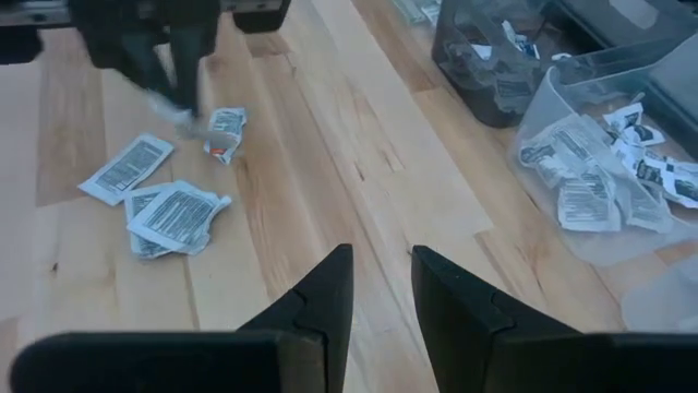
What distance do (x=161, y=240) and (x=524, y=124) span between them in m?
0.28

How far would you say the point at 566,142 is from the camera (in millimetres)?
268

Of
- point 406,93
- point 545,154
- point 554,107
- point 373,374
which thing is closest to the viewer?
point 373,374

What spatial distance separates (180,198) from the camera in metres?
0.25

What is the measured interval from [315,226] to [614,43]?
0.37 metres

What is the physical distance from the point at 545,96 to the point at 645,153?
0.13 metres

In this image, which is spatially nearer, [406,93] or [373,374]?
[373,374]

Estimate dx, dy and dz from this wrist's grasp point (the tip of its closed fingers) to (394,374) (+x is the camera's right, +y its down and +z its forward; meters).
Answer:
(0.017, 0.088, 0.103)

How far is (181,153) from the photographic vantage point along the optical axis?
27.7 cm

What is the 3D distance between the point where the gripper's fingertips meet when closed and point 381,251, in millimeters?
145

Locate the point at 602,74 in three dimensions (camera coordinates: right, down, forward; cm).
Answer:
(21.0, -10.1, 28.9)

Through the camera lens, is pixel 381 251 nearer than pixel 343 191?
Yes

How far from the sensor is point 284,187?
271mm

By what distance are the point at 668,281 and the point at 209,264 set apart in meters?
0.33

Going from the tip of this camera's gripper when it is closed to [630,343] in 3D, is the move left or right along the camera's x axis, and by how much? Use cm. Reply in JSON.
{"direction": "right", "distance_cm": 1.8}

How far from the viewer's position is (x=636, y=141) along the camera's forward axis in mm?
320

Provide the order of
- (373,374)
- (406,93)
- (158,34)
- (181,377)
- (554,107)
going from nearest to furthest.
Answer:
1. (181,377)
2. (158,34)
3. (373,374)
4. (554,107)
5. (406,93)

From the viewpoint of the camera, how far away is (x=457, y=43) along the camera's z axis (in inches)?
12.74

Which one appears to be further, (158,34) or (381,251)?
(381,251)

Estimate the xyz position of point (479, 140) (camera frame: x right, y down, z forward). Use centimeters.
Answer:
(11.7, -5.1, 31.7)

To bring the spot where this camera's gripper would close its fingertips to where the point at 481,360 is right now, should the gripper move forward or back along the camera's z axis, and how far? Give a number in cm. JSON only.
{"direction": "back", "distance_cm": 4.7}

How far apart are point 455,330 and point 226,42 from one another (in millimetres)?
359

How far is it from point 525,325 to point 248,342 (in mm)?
47

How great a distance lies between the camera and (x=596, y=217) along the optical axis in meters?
0.27

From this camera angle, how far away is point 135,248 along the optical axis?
0.756ft

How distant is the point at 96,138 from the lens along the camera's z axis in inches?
10.82

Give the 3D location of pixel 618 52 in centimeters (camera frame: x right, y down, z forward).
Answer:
(21.4, -11.4, 27.7)
